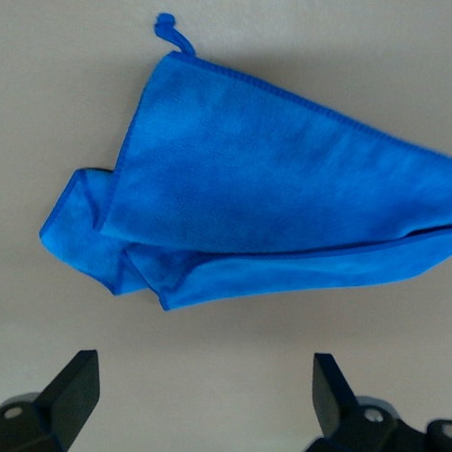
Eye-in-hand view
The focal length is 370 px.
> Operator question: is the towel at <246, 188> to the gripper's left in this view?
nope
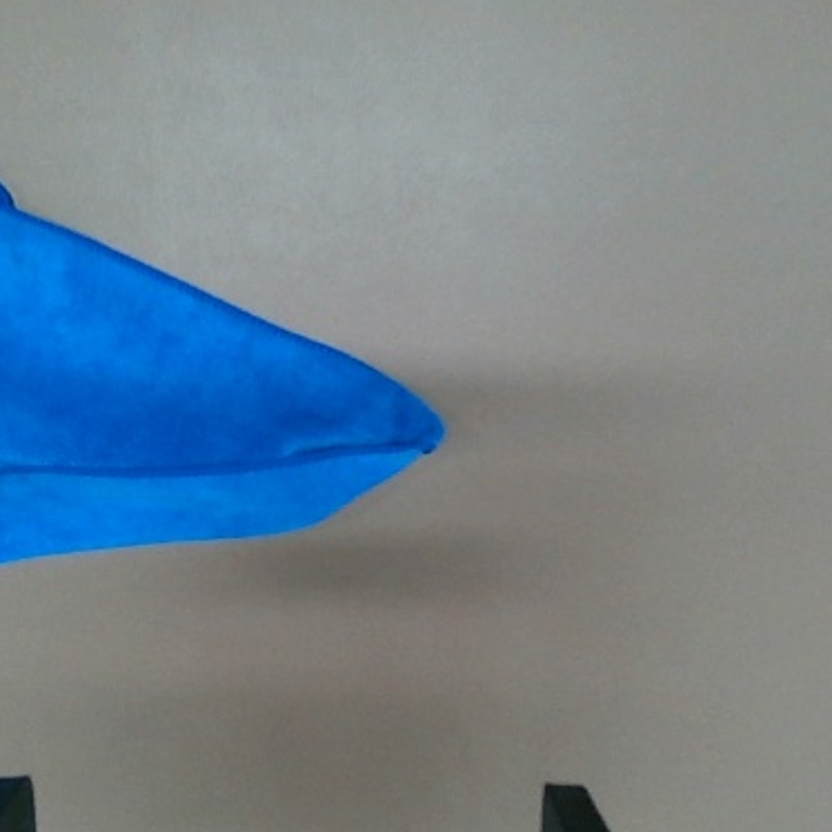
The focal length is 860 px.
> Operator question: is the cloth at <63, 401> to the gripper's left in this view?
yep
